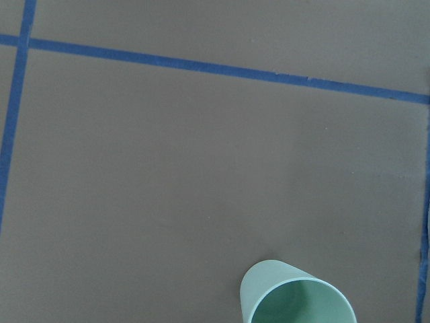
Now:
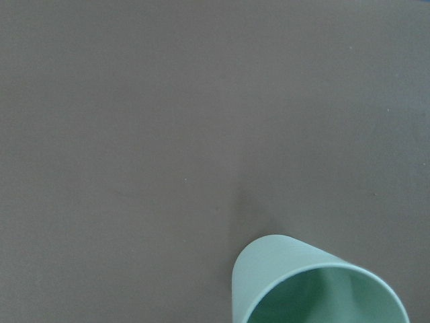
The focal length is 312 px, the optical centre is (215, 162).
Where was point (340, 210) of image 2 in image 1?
[318, 243]
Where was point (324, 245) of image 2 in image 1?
[307, 269]
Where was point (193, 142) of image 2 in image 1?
[216, 191]
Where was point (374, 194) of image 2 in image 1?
[343, 232]
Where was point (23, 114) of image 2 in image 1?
[99, 168]
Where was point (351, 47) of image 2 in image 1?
[326, 128]
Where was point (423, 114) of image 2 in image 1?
[378, 176]
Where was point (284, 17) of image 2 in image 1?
[281, 107]
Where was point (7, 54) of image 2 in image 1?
[91, 127]
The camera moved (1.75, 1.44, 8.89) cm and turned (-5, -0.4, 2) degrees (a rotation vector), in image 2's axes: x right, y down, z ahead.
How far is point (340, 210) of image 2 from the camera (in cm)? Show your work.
Match in image 1: (318, 243)
Lens distortion: small
With the camera's turn undone = (318, 243) rotated by (5, 0.4, -2) degrees = (321, 211)
Shift in x = 321 - 340 = -19 px
Pixels from centre = 321 - 215 = 106 px
Depth = (focal length * move right - pixels from centre * move ahead) / shift = (312 * 1.75 - 106 * 8.89) / (-19) = (546 - 942.34) / (-19) = -396.34 / (-19) = 20.9 cm
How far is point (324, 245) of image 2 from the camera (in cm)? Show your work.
Match in image 1: (307, 269)
Lens distortion: small
With the camera's turn undone = (307, 269) rotated by (5, 0.4, -2) degrees = (310, 236)
Shift in x = 310 - 324 = -14 px
Pixels from centre = 310 - 215 = 95 px
Depth = (focal length * move right - pixels from centre * move ahead) / shift = (312 * 1.75 - 95 * 8.89) / (-14) = (546 - 844.55) / (-14) = -298.55 / (-14) = 21.3 cm
